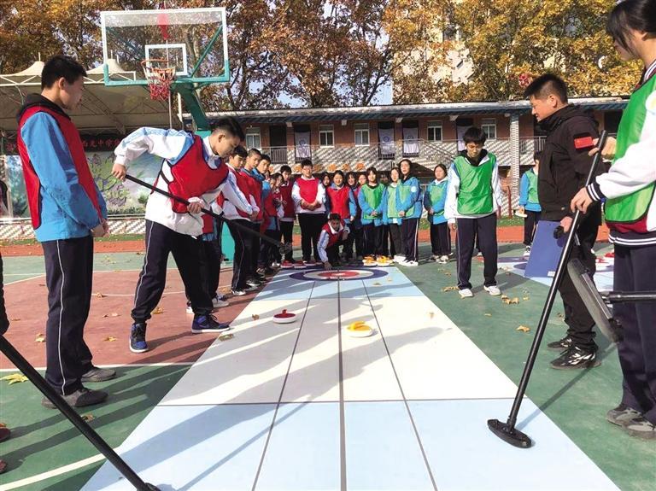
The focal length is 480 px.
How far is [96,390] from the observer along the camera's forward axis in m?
3.12

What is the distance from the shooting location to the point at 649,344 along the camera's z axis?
2.29 m

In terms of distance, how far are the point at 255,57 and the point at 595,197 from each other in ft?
84.6

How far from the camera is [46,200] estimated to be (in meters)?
2.94

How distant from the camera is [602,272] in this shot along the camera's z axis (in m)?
6.73

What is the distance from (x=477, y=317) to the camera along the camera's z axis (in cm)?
470

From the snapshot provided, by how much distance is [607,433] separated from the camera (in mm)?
2393

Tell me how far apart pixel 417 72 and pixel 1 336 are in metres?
28.8

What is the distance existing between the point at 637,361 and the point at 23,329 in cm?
529

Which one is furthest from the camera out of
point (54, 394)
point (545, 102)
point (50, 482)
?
point (545, 102)

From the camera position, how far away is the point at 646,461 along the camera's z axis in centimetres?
213

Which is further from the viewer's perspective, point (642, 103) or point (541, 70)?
point (541, 70)

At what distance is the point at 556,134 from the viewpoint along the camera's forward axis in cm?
346

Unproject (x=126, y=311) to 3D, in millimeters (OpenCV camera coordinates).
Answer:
(-2324, 760, 5574)

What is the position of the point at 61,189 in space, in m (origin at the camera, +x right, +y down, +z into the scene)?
(-1.57, -0.33, 2.83)

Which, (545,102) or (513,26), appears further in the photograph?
(513,26)

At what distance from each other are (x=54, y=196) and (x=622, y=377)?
370cm

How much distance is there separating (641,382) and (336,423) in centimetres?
158

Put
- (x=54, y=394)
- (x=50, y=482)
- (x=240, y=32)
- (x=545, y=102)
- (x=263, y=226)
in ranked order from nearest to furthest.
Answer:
1. (x=54, y=394)
2. (x=50, y=482)
3. (x=545, y=102)
4. (x=263, y=226)
5. (x=240, y=32)

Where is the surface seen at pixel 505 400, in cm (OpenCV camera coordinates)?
(102, 89, 277)

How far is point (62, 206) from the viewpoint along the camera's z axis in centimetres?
286

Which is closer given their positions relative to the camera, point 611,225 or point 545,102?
point 611,225

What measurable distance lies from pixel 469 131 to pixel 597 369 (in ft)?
10.4
